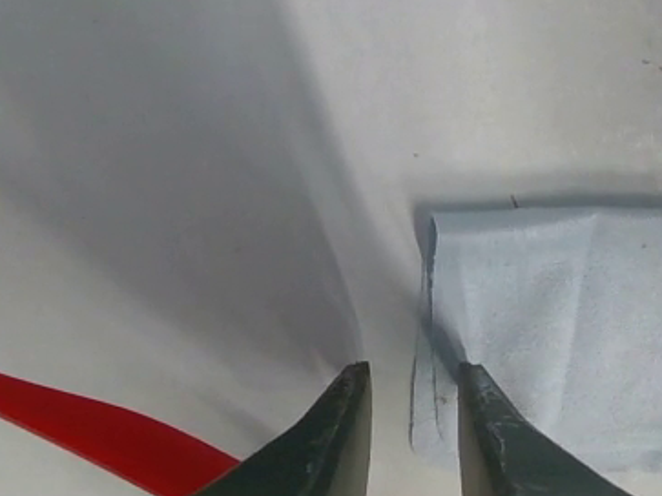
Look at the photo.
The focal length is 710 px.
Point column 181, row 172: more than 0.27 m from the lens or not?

No

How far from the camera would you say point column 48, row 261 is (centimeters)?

14.3 cm

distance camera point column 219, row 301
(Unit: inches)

5.7 in

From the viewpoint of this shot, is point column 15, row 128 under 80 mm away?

No

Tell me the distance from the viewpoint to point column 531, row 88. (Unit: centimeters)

12.5 cm

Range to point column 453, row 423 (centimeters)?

15.7 cm

